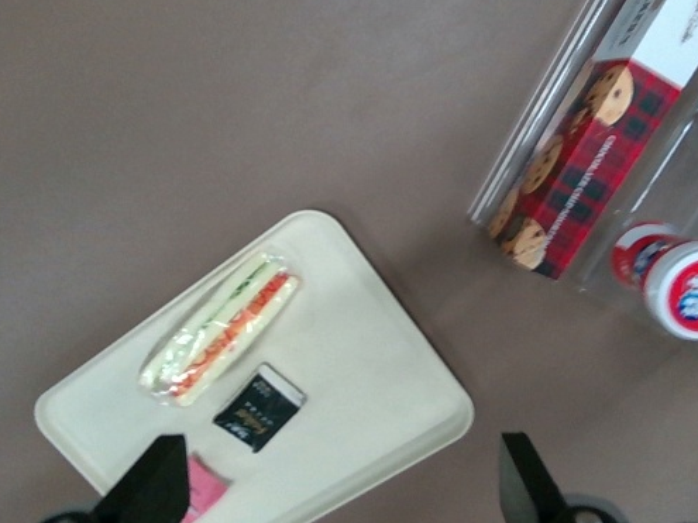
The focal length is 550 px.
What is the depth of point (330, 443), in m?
0.537
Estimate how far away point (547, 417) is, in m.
0.519
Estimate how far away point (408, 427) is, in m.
0.527
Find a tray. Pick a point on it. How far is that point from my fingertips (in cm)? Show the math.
Where the fingertips would meet: at (348, 439), depth ≈ 15.5 cm
Tray: at (387, 403), depth ≈ 52.1 cm
Forward = object depth - fingertip depth = 52.1 - 15.5 = 36.6 cm
Right of the fingertips ≈ 1.4 cm
Down from the fingertips ≈ 9.1 cm
Straight-line distance = √(forward² + right² + down²) = √(36.6² + 1.4² + 9.1²) = 37.7 cm
